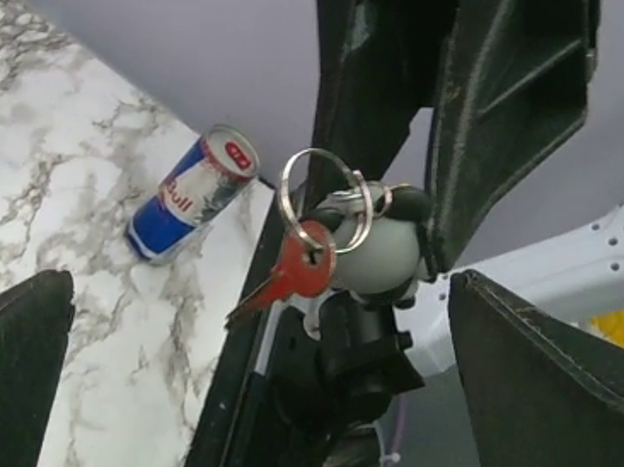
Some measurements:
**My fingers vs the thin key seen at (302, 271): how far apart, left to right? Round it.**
Right: 1 centimeter

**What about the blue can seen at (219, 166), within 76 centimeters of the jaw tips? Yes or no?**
Yes

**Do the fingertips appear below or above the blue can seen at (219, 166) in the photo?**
Below

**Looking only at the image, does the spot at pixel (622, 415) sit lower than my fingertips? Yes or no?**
Yes

